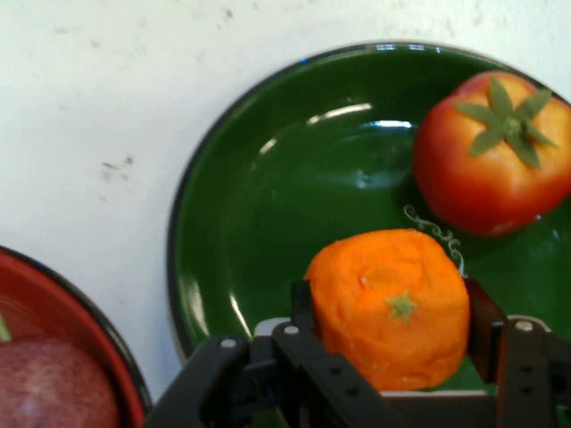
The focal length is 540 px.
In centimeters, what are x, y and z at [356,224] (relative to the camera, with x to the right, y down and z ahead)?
(3.7, 0.6, 28.4)

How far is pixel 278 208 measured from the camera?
11.31 inches

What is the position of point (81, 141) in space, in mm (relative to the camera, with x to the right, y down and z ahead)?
(-117, -41, 310)

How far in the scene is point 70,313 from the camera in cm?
23.8

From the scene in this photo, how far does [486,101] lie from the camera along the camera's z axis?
0.785 feet

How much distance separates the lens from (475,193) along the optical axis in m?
0.23

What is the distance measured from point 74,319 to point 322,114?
0.17 metres

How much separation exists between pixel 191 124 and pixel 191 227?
8.0 cm

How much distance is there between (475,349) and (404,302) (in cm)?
2.4

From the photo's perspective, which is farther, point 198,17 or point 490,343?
point 198,17

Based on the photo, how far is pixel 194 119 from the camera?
0.31 meters

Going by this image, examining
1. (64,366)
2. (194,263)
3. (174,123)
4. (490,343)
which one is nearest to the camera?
(490,343)

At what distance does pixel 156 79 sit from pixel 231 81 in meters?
0.04

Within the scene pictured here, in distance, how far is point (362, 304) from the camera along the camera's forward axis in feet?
0.52

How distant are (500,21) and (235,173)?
196mm

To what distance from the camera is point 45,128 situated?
1.032 feet

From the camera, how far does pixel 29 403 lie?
0.653 feet

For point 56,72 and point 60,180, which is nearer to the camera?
point 60,180

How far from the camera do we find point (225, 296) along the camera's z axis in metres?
0.26

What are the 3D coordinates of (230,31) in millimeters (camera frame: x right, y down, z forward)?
(-35, -114, 340)

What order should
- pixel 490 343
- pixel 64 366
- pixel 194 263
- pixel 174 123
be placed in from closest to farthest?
1. pixel 490 343
2. pixel 64 366
3. pixel 194 263
4. pixel 174 123

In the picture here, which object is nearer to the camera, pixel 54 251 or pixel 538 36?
pixel 54 251

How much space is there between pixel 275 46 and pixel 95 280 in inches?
6.86
